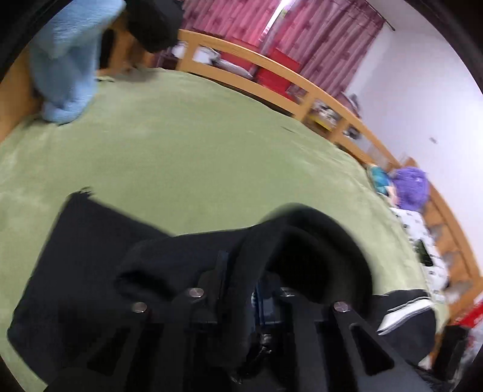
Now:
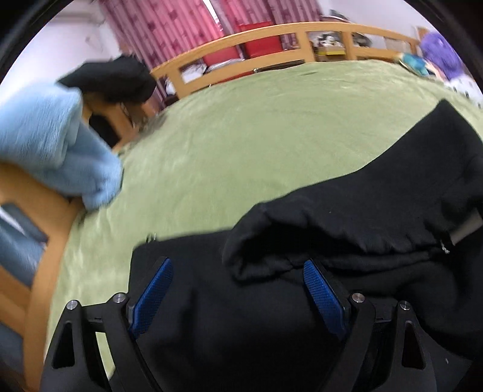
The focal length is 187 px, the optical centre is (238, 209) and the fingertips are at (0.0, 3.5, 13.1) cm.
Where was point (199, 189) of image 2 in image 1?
[144, 171]
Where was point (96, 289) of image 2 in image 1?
[15, 206]
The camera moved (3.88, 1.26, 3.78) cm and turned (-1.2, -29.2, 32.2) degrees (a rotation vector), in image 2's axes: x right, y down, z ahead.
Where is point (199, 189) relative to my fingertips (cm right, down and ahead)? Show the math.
Match in image 1: (144, 171)
Lens distortion: too large to triangulate
Depth ≈ 27.4 cm
Right of the camera = (x − centre x) × depth ÷ focal length = (199 − 238) × 27.4 ÷ 187 = -5.7 cm
Down from the camera = (y − centre y) × depth ÷ focal length = (189 − 209) × 27.4 ÷ 187 = -2.9 cm
Offset = (right, down, depth) − fingertips = (-5.7, -2.9, 27.4) − (0.0, 3.5, 13.1) = (-5.7, -6.4, 14.3) cm
Would the fingertips close on that exact spot? no
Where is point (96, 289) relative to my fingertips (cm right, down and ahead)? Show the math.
Match in image 1: (15, 206)
Lens distortion: too large to triangulate
Depth ≈ 20.4 cm
Right of the camera ≈ -21.6 cm
Down from the camera ≈ 12.3 cm
Offset = (right, down, depth) − fingertips = (-21.6, 12.3, 20.4) − (0.0, 3.5, 13.1) = (-21.6, 8.8, 7.3) cm
Would the fingertips close on that exact spot? no
